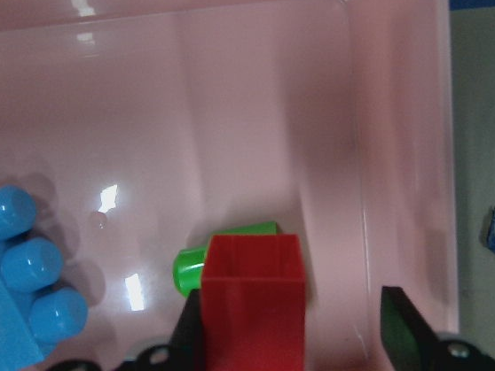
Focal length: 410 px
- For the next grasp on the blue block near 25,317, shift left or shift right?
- left
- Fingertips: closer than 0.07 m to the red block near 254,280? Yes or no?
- yes
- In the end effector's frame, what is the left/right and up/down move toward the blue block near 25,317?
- left 14.0 cm and down 3.4 cm
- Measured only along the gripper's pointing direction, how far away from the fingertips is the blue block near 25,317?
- 5.5 cm
